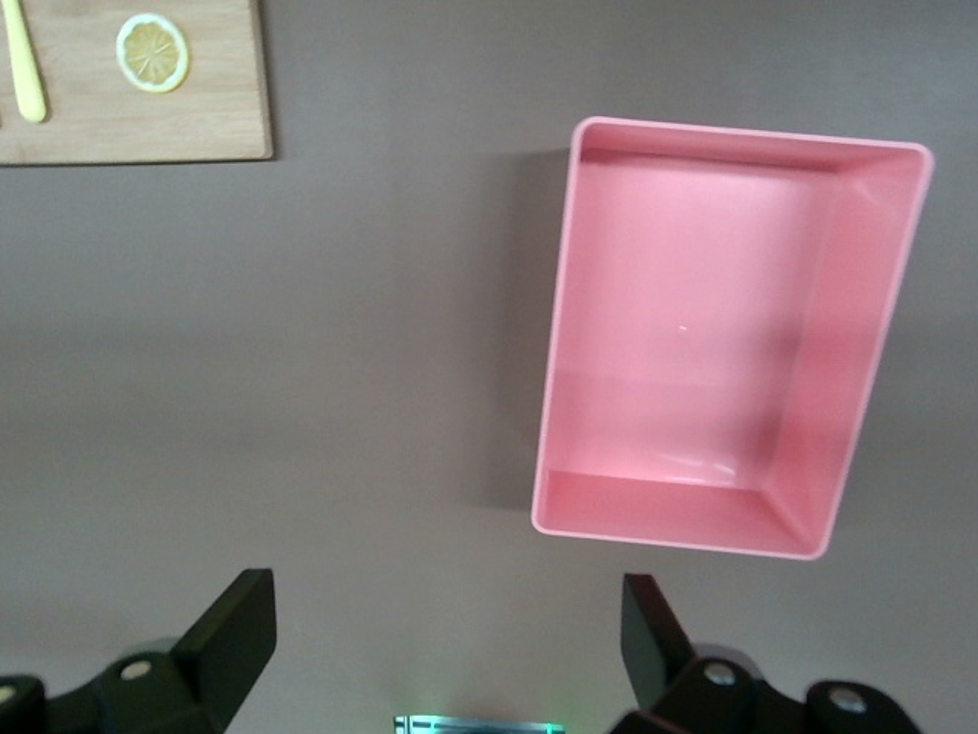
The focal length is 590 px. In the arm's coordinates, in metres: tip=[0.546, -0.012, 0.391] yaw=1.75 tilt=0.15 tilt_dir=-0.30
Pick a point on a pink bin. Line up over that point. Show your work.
Pink bin: pixel (735, 259)
Going straight down, the gripper lands at: (507, 327)
Offset right in the image ≈ 0.200 m
Offset up in the image ≈ 0.060 m
Image right, in the arm's axes = (cos(yaw), sin(yaw)) = (cos(1.75), sin(1.75)) = (-0.178, 0.984)
Image up, in the arm's axes = (-sin(yaw), cos(yaw)) = (-0.984, -0.178)
Move = offset right * image right + offset up * image up = 0.200 * (-0.178, 0.984) + 0.060 * (-0.984, -0.178) = (-0.095, 0.186) m
Goal = tip + move = (0.546, -0.012) + (-0.095, 0.186) = (0.451, 0.174) m
Distance to move = sqrt((-0.095)^2 + 0.186^2) = 0.209 m
Lined up already (within 0.02 m)? 0.209 >= 0.02, so no
